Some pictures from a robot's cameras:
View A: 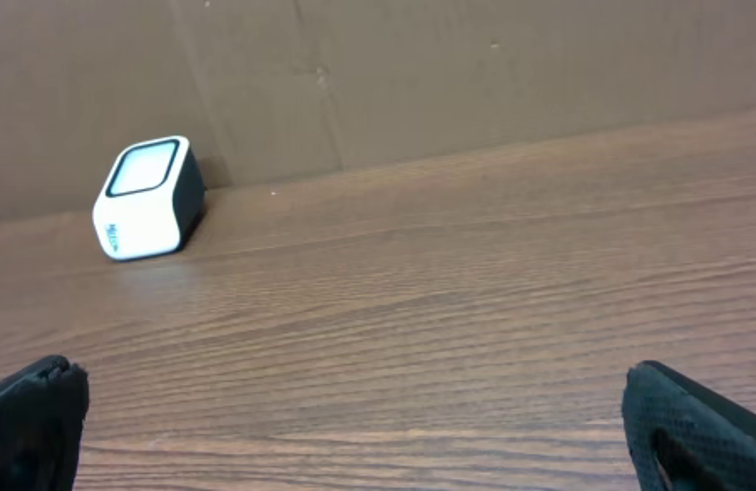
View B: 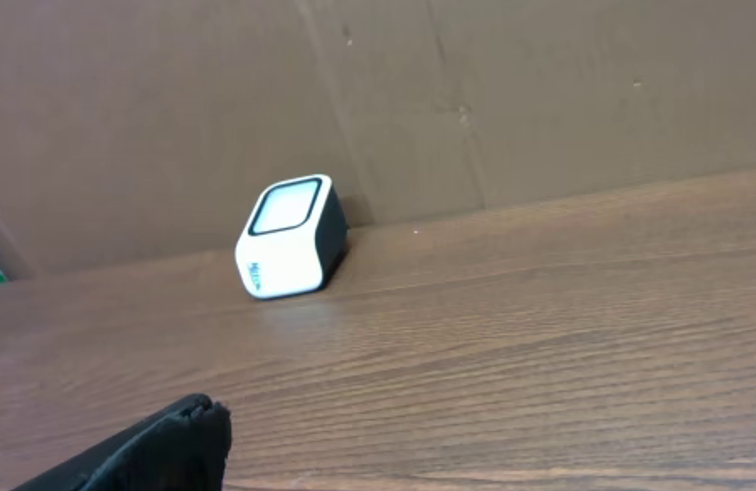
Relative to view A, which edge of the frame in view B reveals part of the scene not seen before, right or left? left
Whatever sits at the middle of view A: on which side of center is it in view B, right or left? right
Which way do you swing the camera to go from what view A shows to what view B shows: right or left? left
